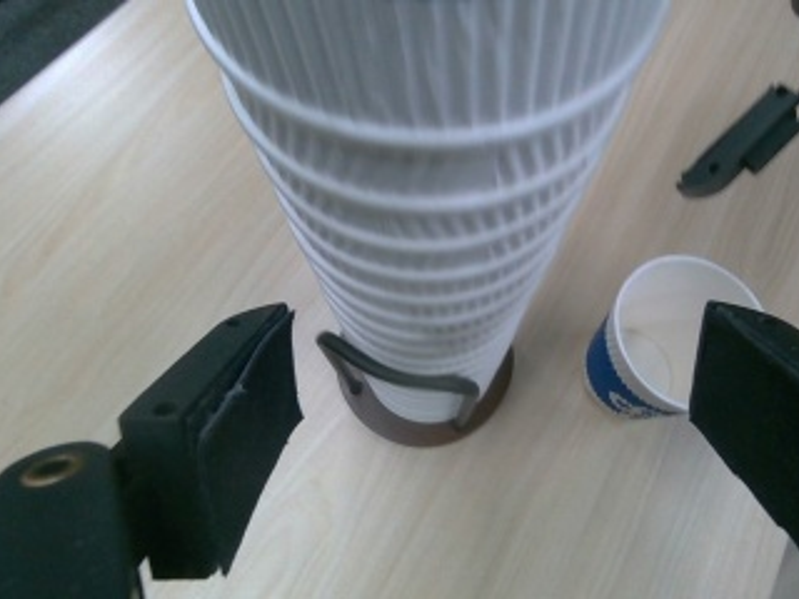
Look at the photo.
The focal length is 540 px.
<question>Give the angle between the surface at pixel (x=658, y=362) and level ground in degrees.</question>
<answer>5</answer>
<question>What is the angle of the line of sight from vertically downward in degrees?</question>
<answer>21</answer>
